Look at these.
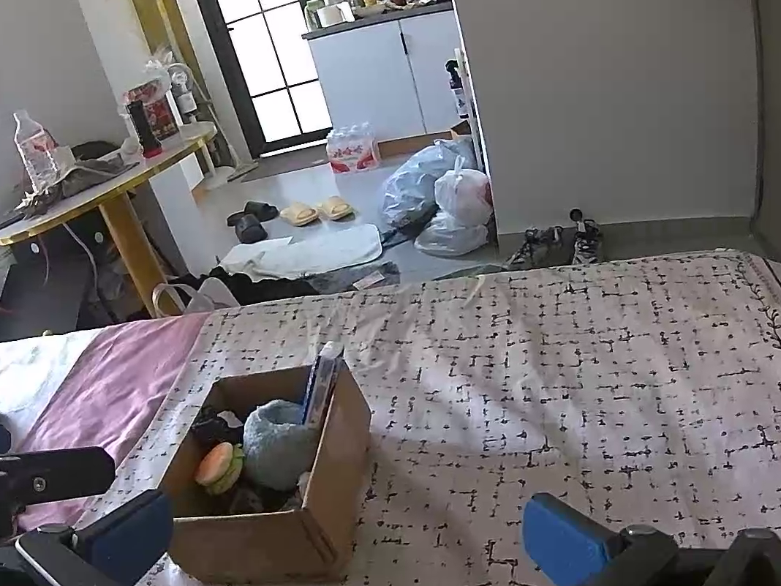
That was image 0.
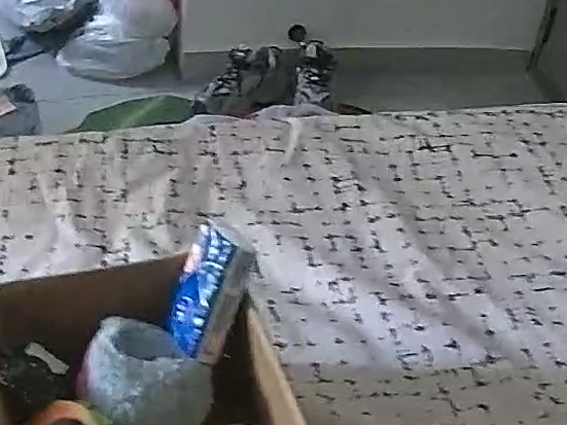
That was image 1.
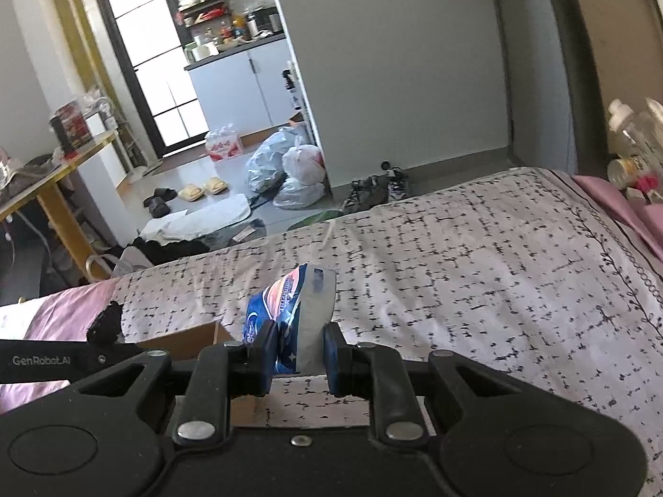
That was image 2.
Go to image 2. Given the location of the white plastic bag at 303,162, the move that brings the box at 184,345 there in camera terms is 140mm right, 477mm up and 1219mm forward.
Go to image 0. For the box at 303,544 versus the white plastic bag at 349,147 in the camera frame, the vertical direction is down.
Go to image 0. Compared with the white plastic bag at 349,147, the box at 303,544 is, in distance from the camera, closer.
